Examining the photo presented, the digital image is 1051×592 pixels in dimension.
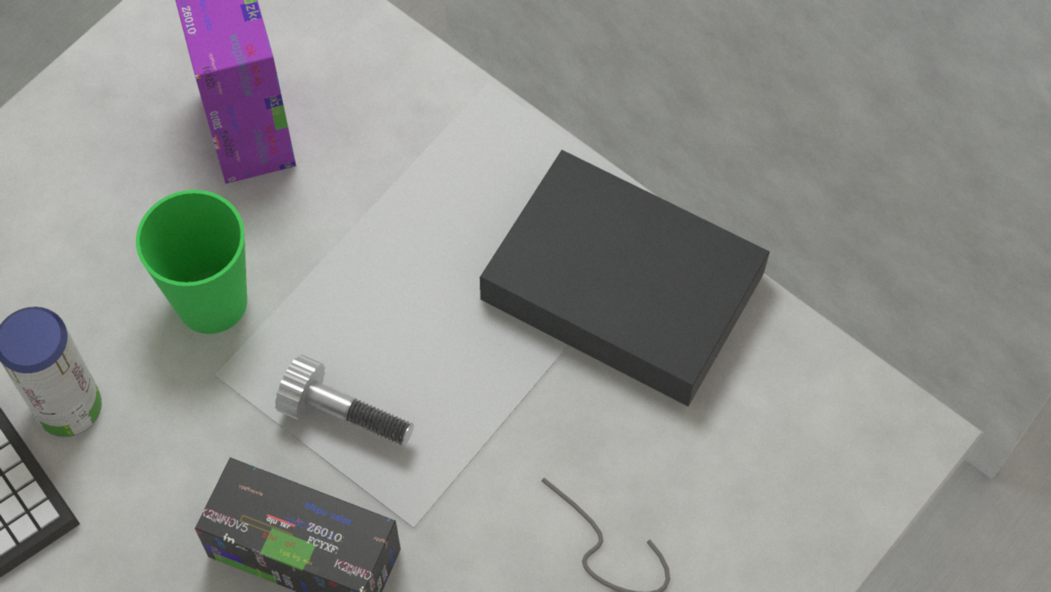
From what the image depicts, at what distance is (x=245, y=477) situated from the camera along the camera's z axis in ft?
4.469

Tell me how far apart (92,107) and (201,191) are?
0.221 m

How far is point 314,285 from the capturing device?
1506mm

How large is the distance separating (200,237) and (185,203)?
0.047 metres

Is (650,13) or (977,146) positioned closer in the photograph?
(977,146)

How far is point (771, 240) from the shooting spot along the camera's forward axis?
6.810ft

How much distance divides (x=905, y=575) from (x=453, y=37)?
2.736 ft

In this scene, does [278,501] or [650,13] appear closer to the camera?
[278,501]

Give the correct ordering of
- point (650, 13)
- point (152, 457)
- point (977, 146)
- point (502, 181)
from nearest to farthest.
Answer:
point (152, 457) < point (502, 181) < point (977, 146) < point (650, 13)

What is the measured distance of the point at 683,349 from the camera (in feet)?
4.712

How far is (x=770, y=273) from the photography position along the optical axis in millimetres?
2135

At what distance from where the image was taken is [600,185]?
59.02 inches

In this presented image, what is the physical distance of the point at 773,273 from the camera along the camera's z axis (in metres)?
2.131

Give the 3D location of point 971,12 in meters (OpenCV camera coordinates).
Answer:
(0.372, -0.236, 1.538)

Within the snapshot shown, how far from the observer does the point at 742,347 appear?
1487 mm

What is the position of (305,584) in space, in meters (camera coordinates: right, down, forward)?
(-0.163, 0.214, 1.365)

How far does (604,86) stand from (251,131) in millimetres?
676
